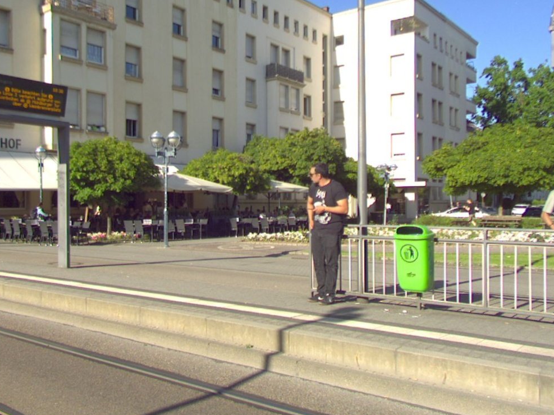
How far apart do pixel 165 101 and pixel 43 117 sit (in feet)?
80.9

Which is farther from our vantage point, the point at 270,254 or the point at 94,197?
the point at 94,197

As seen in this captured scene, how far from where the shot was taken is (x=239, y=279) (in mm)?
9667

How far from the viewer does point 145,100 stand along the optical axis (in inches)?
1287

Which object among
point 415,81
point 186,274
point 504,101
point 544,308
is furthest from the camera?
point 504,101

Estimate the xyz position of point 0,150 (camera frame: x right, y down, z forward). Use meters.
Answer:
(-12.95, -2.63, 24.79)

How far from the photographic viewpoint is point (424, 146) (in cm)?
5021

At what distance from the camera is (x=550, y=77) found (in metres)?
74.7

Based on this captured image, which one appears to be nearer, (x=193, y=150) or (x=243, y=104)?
(x=193, y=150)

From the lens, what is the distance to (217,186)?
2784 centimetres

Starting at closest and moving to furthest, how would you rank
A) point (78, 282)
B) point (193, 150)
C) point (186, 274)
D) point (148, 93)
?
1. point (78, 282)
2. point (186, 274)
3. point (148, 93)
4. point (193, 150)

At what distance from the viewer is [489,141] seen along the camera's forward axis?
111 feet

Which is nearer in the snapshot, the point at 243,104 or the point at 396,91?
the point at 243,104

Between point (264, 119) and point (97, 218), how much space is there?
67.9ft

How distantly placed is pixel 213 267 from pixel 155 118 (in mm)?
23124

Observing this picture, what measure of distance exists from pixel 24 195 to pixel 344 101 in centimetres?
3250

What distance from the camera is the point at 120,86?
3106cm

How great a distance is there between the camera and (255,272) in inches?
430

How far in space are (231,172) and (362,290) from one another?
811 inches

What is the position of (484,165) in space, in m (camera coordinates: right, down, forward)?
(10.98, -2.22, 31.94)

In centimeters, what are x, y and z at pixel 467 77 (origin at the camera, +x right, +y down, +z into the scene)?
(1934, -1312, 6102)

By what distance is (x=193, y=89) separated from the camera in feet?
120

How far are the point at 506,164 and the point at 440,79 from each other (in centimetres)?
2496
